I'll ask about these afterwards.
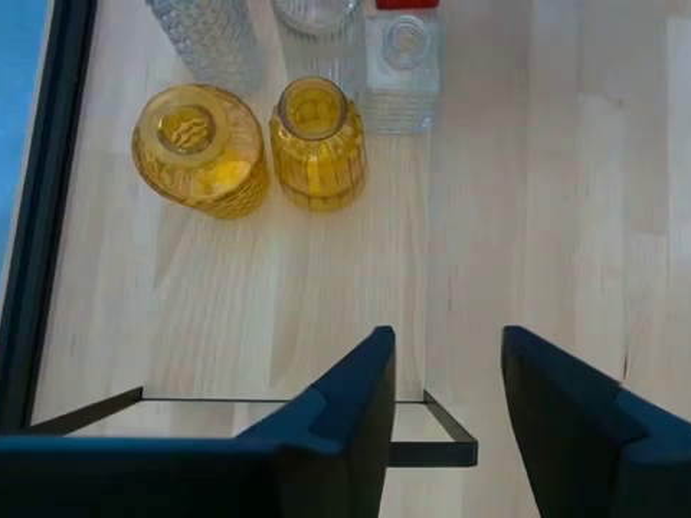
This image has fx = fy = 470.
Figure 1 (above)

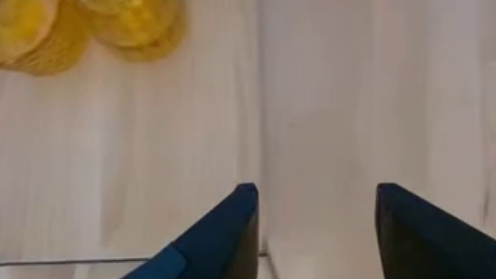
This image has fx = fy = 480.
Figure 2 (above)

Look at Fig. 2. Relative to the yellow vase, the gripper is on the right.
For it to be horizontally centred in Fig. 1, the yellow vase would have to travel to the right.
